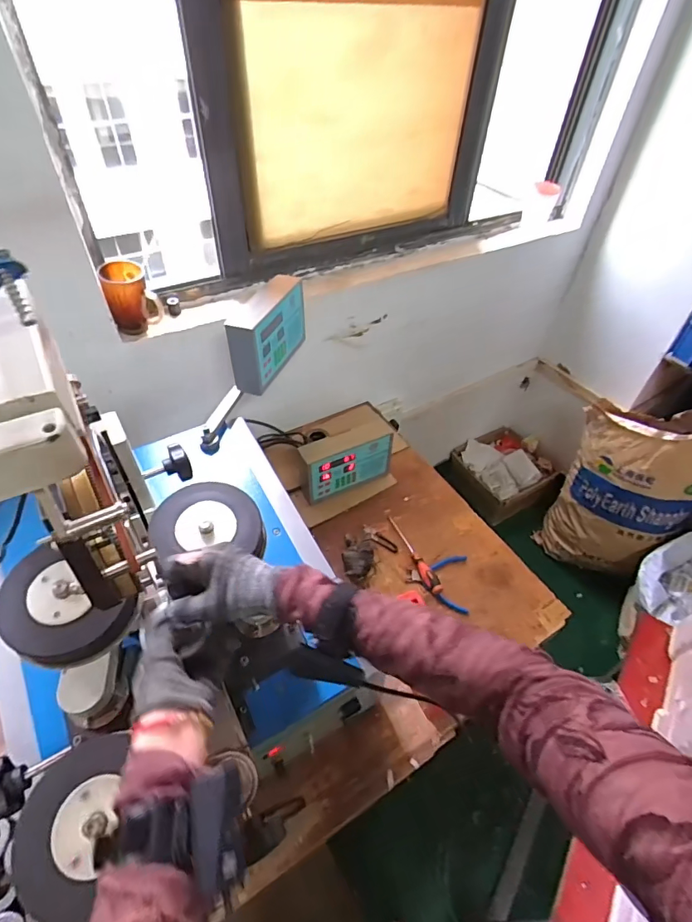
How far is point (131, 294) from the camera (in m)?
0.86
